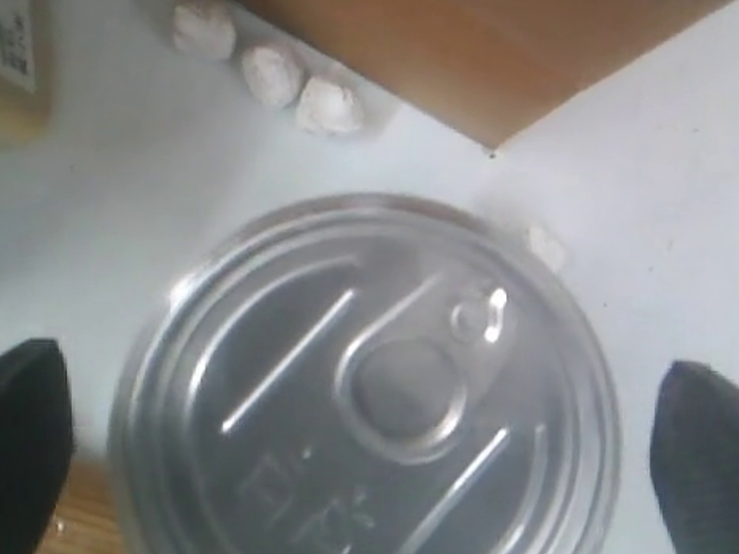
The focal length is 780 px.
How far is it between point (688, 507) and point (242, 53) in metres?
0.179

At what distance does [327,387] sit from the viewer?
12.0 centimetres

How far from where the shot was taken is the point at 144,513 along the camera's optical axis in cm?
11.7

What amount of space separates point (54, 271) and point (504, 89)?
0.466ft

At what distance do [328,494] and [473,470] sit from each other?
0.022 meters

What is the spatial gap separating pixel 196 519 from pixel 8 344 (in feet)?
0.464

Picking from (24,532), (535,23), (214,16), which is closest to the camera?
(24,532)

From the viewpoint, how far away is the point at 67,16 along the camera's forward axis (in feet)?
0.779

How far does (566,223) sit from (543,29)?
11.0 cm

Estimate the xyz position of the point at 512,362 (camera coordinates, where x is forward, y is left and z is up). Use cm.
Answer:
(12.0, -2.1, -1.3)

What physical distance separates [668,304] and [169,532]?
177 mm

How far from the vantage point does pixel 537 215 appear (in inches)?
9.57

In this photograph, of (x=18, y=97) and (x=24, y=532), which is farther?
(x=18, y=97)

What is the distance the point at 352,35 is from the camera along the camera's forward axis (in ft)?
0.681

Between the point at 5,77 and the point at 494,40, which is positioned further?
the point at 5,77

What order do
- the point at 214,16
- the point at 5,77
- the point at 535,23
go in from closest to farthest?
the point at 535,23, the point at 5,77, the point at 214,16

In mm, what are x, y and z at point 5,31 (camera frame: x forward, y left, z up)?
(197, 92, 63)

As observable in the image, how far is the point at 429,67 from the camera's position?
0.650ft

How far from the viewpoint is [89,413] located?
0.769 ft

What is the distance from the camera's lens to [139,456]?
117mm

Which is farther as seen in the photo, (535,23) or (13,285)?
(13,285)

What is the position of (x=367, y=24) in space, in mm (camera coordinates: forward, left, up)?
(193, 1, 63)

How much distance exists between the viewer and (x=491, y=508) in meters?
0.120
